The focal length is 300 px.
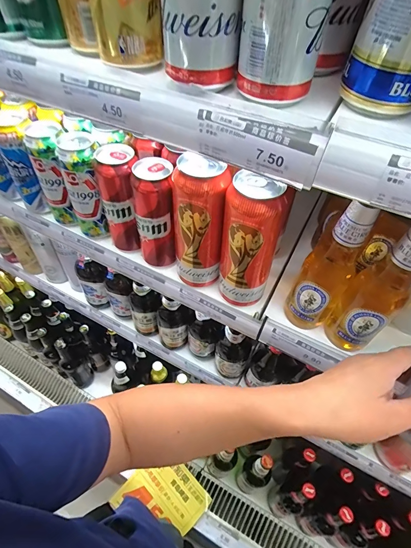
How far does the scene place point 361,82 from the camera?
0.796 ft

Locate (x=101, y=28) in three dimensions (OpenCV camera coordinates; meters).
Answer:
(-0.101, -0.238, 0.295)

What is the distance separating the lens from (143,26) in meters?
0.287

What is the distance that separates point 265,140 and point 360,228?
5.32 inches

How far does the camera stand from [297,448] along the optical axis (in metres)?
0.807

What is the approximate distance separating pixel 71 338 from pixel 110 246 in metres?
0.626

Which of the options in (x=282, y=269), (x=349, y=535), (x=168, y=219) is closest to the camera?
(x=168, y=219)

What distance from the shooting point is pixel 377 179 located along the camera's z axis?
228 mm

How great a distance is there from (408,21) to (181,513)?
112.6 cm

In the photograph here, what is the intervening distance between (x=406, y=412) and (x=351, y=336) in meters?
0.143

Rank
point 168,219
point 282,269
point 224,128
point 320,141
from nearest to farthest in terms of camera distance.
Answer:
1. point 320,141
2. point 224,128
3. point 168,219
4. point 282,269

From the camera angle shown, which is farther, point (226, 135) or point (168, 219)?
point (168, 219)

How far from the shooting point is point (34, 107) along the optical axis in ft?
1.864

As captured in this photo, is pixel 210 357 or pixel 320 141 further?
pixel 210 357

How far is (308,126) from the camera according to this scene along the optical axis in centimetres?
24.5

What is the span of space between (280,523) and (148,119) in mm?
1052

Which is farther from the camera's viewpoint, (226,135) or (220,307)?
(220,307)

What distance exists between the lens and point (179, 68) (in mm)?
274

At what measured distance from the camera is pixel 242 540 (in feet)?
2.828

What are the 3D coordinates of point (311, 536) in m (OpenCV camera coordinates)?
(0.296, 0.734, 0.850)

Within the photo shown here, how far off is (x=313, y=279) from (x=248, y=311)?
12.2cm

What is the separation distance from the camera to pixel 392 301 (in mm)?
346

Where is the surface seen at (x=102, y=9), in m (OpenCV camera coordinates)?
(-0.096, -0.246, 0.282)
